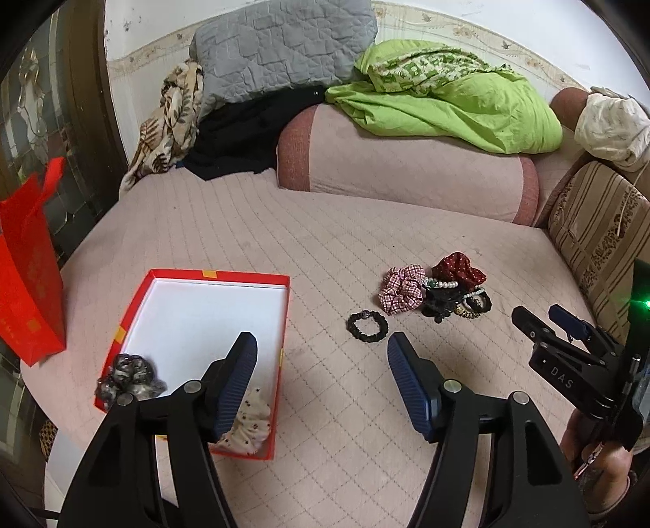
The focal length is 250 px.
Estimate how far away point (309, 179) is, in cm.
62.4
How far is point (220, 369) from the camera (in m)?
0.08
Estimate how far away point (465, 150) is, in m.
0.53
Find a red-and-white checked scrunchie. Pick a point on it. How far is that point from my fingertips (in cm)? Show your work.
Where the fingertips would meet: at (322, 337), depth ≈ 13.1 cm
Red-and-white checked scrunchie: at (400, 294), depth ≈ 36.2 cm
Ahead = object depth − fingertip depth = 36.2 − 13.1 = 23.1 cm
Right of the fingertips ≈ 11.6 cm
Down from the fingertips ≈ -0.2 cm
Distance = √(ahead² + right² + down²) = √(23.1² + 11.6² + (-0.2)²) = 25.8 cm
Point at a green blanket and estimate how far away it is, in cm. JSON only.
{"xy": [425, 88], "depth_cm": 46.4}
